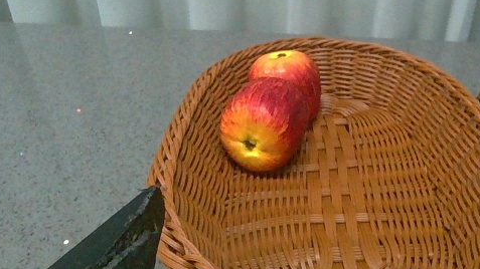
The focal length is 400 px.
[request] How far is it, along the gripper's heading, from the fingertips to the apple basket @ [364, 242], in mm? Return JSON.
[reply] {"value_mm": 109}
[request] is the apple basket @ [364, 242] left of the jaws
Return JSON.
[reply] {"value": false}
